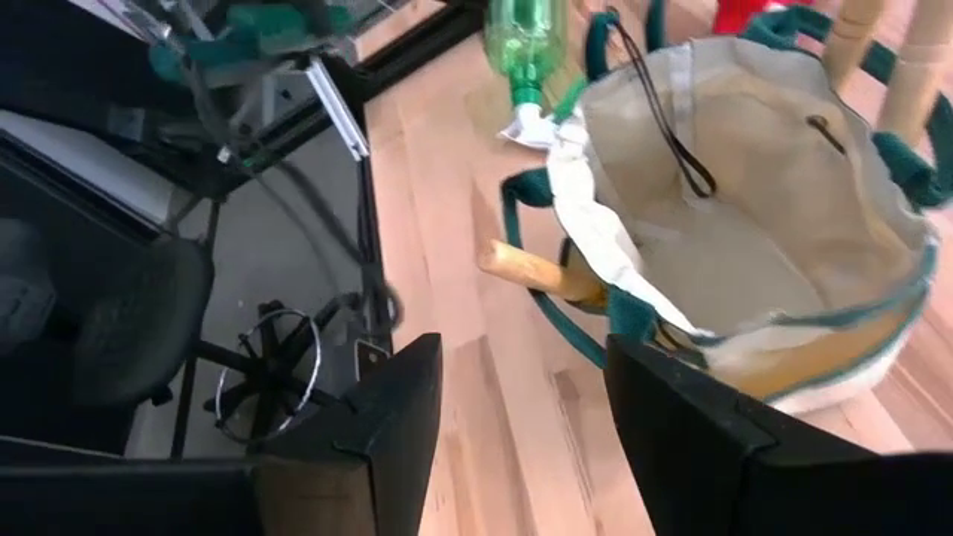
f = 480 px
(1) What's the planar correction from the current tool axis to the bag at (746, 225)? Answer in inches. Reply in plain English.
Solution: The gripper should go 7.1 inches to the right and 1.5 inches down.
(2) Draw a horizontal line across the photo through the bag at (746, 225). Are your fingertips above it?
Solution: No.
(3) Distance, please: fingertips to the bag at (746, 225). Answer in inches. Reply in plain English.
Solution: 12.0 inches from the fingertips.
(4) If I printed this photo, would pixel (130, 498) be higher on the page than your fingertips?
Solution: No.
